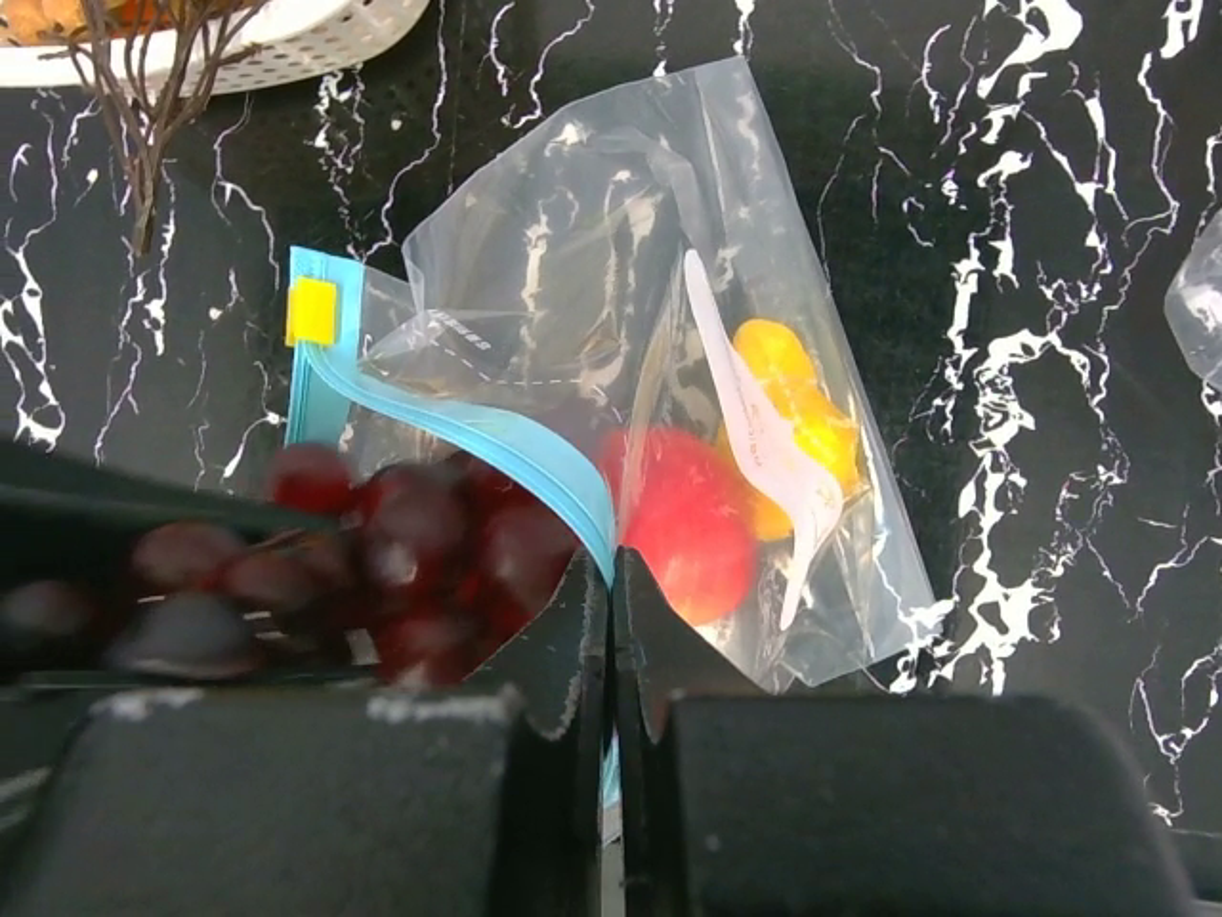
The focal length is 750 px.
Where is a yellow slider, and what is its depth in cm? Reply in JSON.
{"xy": [310, 310], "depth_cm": 16.2}
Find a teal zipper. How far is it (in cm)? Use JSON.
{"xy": [478, 430], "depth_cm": 12.9}
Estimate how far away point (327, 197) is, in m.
0.349
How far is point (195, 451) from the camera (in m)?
0.366
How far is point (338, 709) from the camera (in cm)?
3.4
